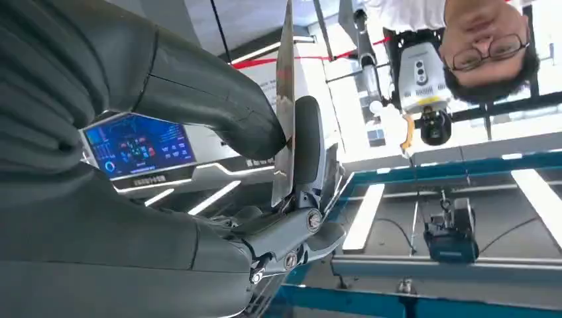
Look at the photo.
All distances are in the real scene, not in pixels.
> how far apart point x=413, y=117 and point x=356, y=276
123 centimeters
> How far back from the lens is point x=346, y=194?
360 centimeters
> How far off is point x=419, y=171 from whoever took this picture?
320 centimeters
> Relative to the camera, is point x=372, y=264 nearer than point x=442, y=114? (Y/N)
N
